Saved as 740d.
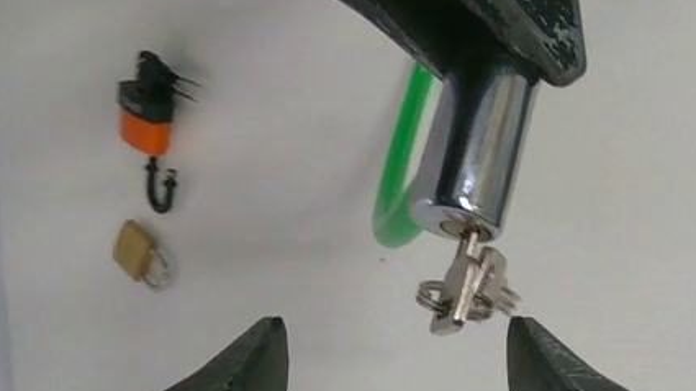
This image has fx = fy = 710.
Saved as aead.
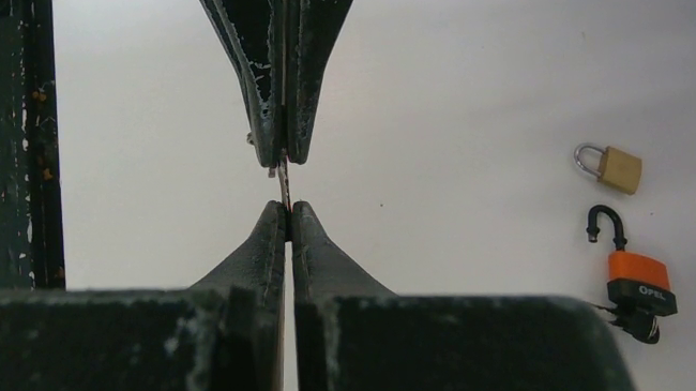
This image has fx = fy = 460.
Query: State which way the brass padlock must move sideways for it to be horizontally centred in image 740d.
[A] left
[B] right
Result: B
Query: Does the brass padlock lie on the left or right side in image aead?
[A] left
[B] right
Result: B
